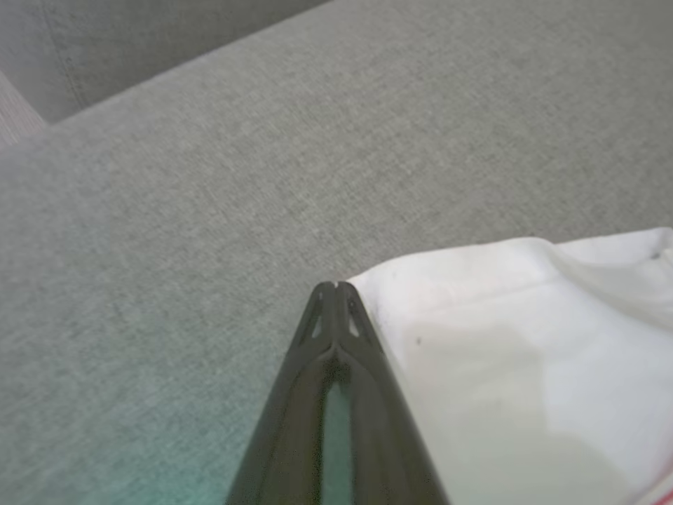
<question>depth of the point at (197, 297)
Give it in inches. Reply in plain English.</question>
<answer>In this image, the depth of the point at (197, 297) is roughly 3.9 in.</answer>
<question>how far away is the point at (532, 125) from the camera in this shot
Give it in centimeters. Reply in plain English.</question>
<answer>The range from the camera to the point at (532, 125) is 13.4 cm.</answer>
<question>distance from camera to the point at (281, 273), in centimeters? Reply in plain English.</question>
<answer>The depth of the point at (281, 273) is 10.4 cm.</answer>
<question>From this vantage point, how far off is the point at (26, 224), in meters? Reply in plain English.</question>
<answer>The distance between the lens and the point at (26, 224) is 0.101 m.</answer>
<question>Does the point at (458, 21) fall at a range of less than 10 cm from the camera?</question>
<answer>No.</answer>
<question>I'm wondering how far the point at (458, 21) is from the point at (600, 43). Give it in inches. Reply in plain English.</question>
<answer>The point at (458, 21) lies at a distance from the point at (600, 43) of about 2.7 in.</answer>
